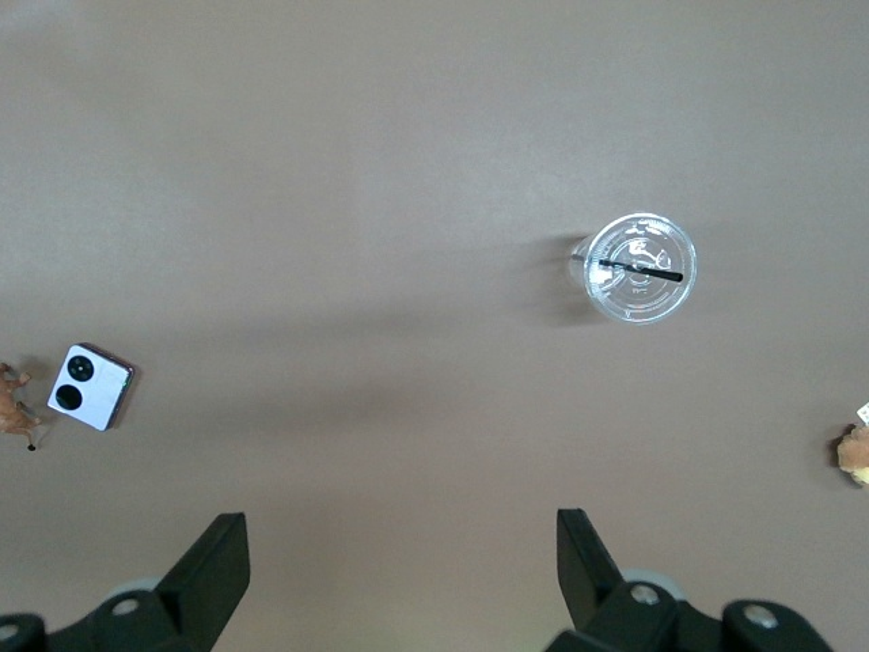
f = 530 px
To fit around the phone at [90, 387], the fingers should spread 7.8 cm.
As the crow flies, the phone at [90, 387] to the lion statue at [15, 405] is 9.3 cm.
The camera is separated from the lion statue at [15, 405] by 61.4 cm.
